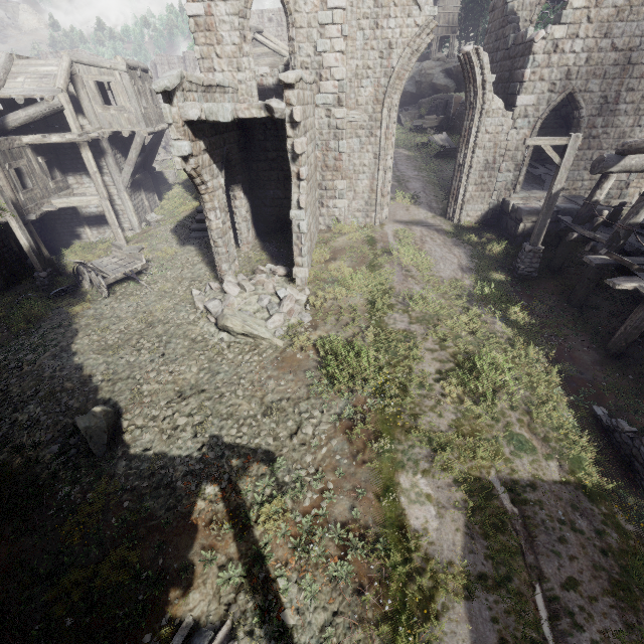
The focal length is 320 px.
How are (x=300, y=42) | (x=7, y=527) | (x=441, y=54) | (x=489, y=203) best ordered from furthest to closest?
(x=441, y=54), (x=489, y=203), (x=300, y=42), (x=7, y=527)

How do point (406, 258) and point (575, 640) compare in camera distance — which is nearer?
point (575, 640)

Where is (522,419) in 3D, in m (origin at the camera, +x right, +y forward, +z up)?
(4.85, 7.77, -2.34)

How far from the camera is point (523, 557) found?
18.7 ft

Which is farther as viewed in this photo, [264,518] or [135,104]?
[135,104]

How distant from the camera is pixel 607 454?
7.17 metres

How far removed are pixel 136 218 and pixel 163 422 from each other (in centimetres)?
1570

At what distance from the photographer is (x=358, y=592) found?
5504mm

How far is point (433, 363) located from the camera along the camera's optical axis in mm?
9250

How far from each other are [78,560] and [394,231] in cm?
1536

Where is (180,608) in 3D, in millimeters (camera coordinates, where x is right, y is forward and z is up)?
(-2387, 5438, -4834)

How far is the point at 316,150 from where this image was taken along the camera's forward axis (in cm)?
1451

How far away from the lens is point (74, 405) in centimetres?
895

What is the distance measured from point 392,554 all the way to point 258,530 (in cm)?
257

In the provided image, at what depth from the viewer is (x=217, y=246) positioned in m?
12.2

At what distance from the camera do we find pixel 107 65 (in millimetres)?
15203

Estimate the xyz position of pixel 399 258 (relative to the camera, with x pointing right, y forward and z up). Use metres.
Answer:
(3.28, 13.53, 2.69)

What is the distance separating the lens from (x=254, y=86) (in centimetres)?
1344

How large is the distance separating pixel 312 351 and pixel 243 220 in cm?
798

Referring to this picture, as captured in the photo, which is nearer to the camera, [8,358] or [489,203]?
[8,358]

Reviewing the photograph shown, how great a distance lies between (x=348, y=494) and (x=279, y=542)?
5.28 ft

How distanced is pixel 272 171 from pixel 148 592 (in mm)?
15206

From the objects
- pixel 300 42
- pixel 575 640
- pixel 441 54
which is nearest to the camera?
pixel 575 640
